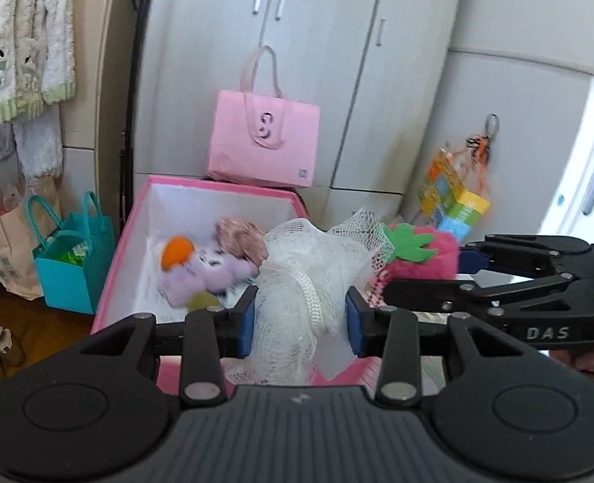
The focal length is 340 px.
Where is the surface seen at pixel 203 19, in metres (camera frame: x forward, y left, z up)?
(0.800, 0.278, 0.643)

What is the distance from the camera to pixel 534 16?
64.8 centimetres

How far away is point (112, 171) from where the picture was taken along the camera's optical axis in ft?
3.85

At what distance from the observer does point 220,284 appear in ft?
1.25

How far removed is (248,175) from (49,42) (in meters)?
0.76

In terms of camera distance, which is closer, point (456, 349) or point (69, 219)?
point (456, 349)

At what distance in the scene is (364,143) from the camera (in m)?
1.18

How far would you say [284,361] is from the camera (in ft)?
0.41

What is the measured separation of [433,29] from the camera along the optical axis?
0.98 metres

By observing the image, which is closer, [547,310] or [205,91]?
[547,310]

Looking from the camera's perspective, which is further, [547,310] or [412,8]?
[412,8]

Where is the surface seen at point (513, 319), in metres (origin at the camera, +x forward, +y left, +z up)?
(0.124, -0.096, -0.037)

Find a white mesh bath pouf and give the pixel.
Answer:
[308, 271]

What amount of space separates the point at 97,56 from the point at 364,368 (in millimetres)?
1159

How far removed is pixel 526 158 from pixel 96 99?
1.37 m

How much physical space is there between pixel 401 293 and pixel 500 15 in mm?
1196

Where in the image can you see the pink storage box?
(223, 188)

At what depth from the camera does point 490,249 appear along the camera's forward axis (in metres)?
0.22

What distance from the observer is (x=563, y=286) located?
5.55 inches
